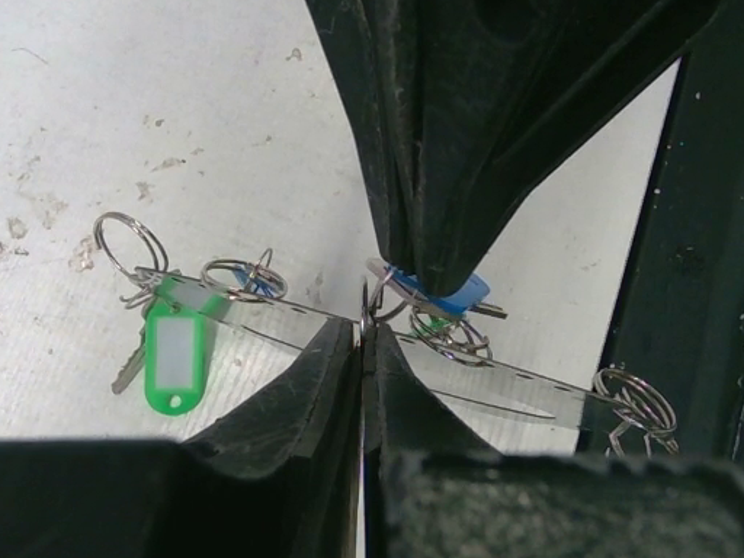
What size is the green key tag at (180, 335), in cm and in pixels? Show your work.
True span ≈ 5.1 cm
Edge pixels: (161, 412), (192, 289)
Span in the image = sqrt((192 - 161)^2 + (412 - 289)^2) = 127 px
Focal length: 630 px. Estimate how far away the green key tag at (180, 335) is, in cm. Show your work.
Depth = focal length * true span / span in the image = 630 * 5.1 / 127 = 25.3 cm
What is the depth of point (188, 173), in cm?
28.2
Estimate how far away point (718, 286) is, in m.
0.29
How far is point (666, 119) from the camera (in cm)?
30.7
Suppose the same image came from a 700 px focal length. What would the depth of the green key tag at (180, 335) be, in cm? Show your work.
Depth = focal length * true span / span in the image = 700 * 5.1 / 127 = 28.1 cm
